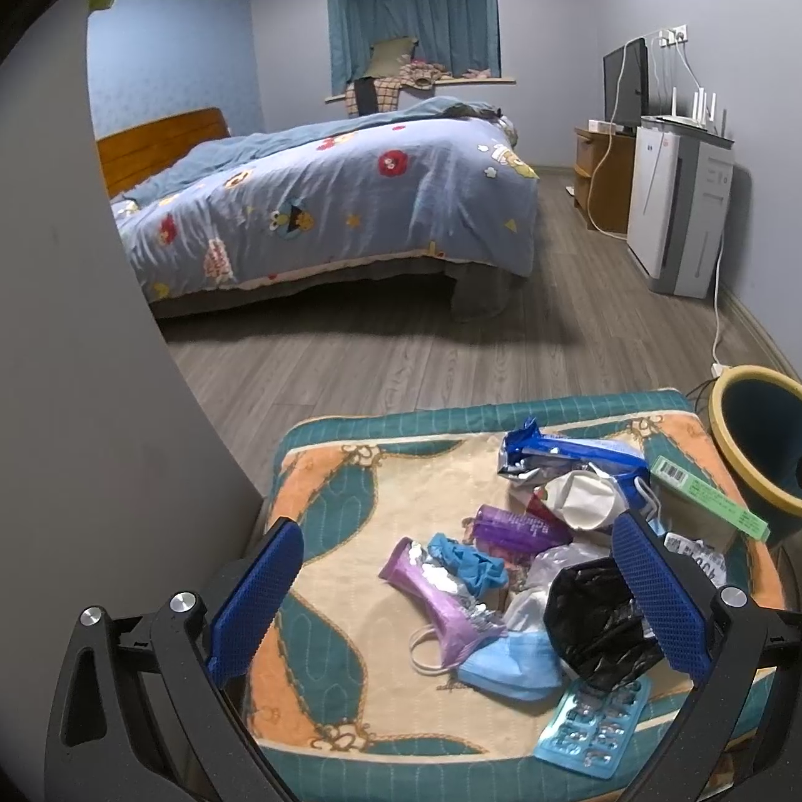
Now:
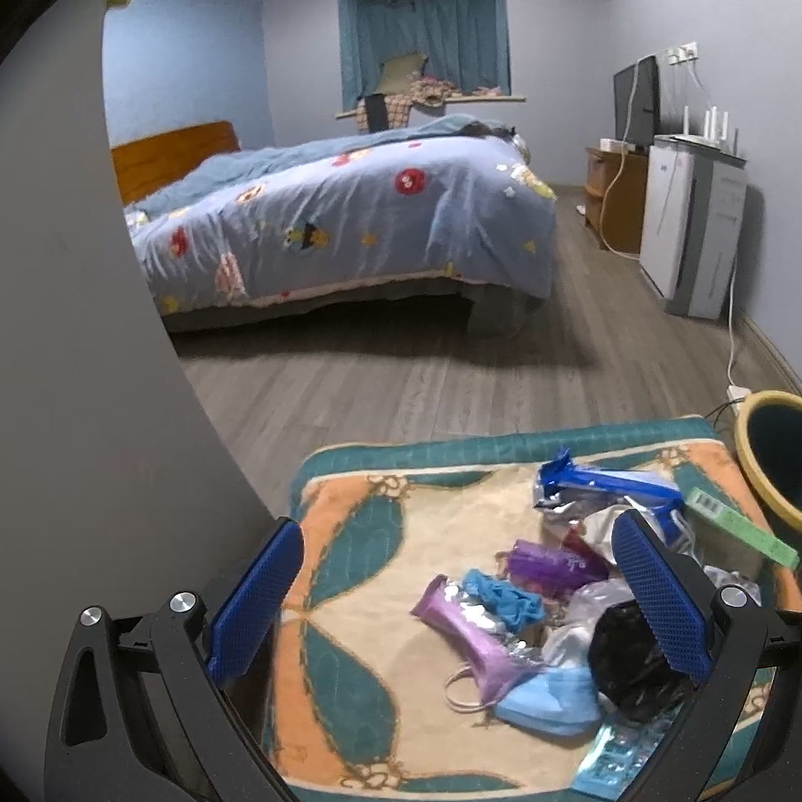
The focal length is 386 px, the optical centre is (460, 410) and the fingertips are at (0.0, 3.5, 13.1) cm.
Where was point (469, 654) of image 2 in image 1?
[432, 616]
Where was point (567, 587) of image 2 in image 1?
[531, 553]
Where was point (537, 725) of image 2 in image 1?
[499, 689]
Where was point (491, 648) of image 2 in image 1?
[452, 609]
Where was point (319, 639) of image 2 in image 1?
[294, 603]
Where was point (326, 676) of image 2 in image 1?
[299, 639]
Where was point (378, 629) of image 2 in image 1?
[349, 593]
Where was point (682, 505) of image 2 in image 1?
[648, 473]
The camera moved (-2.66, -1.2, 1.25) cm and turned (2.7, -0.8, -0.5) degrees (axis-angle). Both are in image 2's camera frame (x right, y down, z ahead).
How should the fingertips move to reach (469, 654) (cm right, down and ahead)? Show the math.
In image 1: (432, 616)
Lens distortion: too large to triangulate
Estimated depth ≈ 25.4 cm
Right of the camera ≈ 0.7 cm
Down from the camera ≈ 18.7 cm
From the fingertips = (right, down, depth) − fingertips = (0.7, 18.7, 25.4) − (0.0, 3.5, 13.1) = (0.7, 15.2, 12.3) cm
Between the fingers? no
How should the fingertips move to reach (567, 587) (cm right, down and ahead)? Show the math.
In image 1: (531, 553)
Lens distortion: too large to triangulate
Estimated depth ≈ 30.4 cm
Right of the camera ≈ 9.3 cm
Down from the camera ≈ 15.5 cm
From the fingertips = (right, down, depth) − fingertips = (9.3, 15.5, 30.4) − (0.0, 3.5, 13.1) = (9.3, 12.0, 17.3) cm
Between the fingers? no
